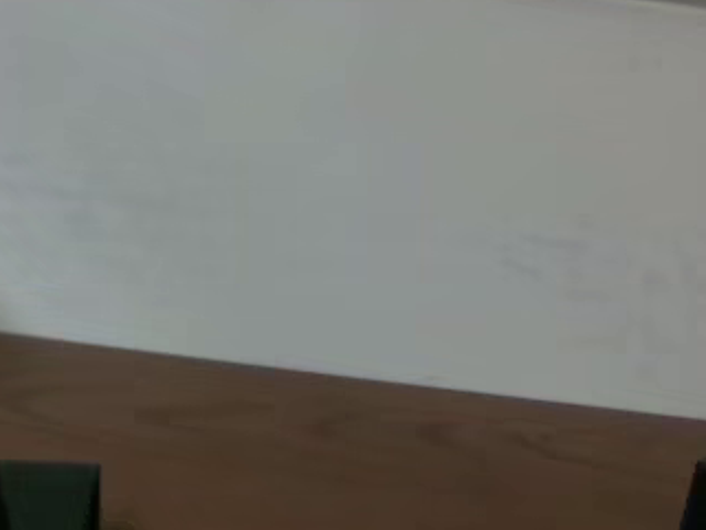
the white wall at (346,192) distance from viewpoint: 60.6 cm.
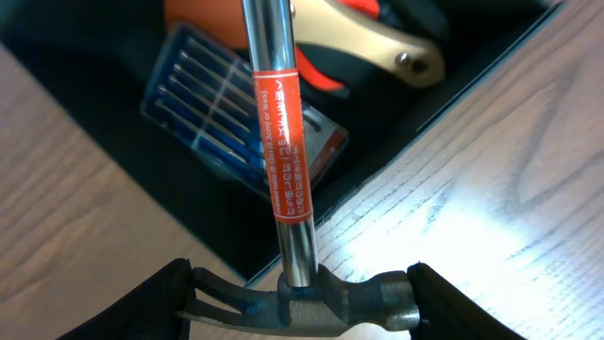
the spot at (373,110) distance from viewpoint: 20.9 cm.
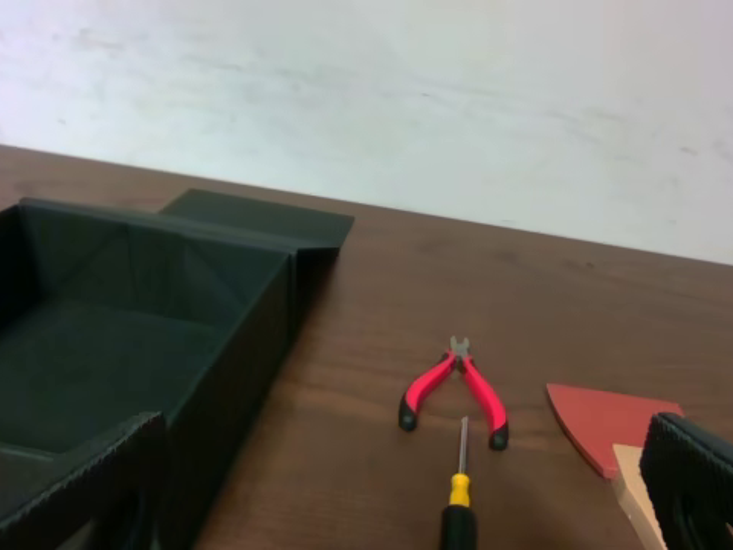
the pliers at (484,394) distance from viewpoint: 33.8 cm.
